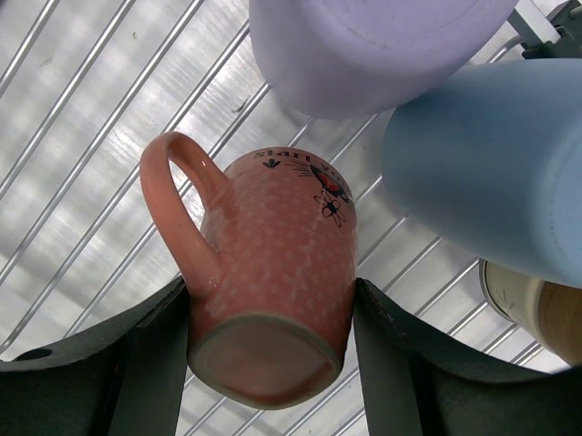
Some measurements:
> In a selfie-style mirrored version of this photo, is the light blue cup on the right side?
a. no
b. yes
a
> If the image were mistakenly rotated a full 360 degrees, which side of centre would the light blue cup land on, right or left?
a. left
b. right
b
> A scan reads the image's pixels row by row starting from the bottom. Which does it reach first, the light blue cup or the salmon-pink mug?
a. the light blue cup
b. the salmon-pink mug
b
